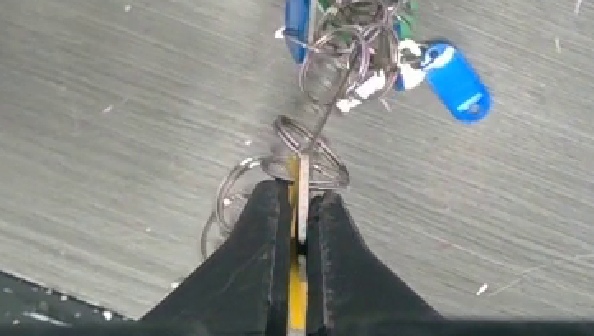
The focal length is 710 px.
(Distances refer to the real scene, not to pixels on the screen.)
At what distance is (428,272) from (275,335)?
0.345 m

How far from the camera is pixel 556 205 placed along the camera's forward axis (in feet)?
1.295

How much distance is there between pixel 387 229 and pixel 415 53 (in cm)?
10.1

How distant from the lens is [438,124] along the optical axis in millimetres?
383

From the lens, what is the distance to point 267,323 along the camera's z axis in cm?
8.0

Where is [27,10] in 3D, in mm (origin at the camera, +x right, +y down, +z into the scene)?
(-142, -83, 373)

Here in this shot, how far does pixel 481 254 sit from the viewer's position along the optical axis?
406 mm

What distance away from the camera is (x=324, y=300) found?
88 mm

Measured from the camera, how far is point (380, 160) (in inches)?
15.40

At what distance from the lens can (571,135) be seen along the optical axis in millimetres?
382

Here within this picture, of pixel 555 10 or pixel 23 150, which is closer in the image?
pixel 555 10

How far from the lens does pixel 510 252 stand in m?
0.405

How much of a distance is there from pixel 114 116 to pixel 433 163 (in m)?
0.176

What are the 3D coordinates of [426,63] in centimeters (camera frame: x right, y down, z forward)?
(6.8, -5.5, 36.8)

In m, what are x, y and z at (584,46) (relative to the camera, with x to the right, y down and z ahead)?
(0.152, -0.064, 0.365)

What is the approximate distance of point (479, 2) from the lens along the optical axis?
36.0 centimetres

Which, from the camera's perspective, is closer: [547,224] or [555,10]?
[555,10]

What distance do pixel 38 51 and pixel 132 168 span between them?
8.0cm

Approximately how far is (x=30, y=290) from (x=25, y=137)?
0.093 m

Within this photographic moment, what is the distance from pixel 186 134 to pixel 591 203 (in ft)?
0.747
